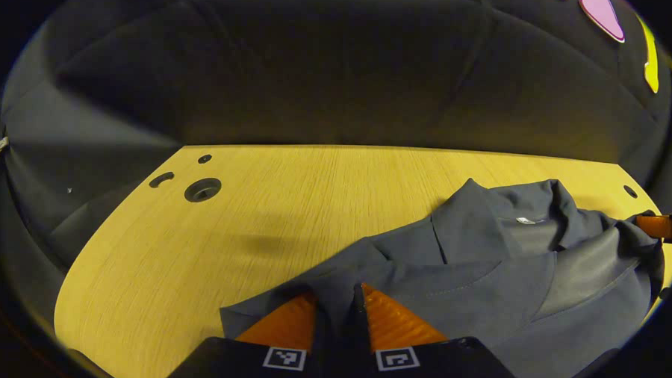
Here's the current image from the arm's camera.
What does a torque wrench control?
How tightly a bolt is turned
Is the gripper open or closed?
The gripper is slightly open, with a gap between its fingers.
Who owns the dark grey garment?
Can't tell from the photo
Please tell me the depth of the desk at (163, 258) as seen from the camera. (in cm)
roughly 18.7cm
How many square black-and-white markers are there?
Two
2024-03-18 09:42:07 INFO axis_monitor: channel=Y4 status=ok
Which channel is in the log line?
Y4
Tell me the distance from the viewpoint to the shirt at (476, 280). (in cm)
roughly 15.4cm
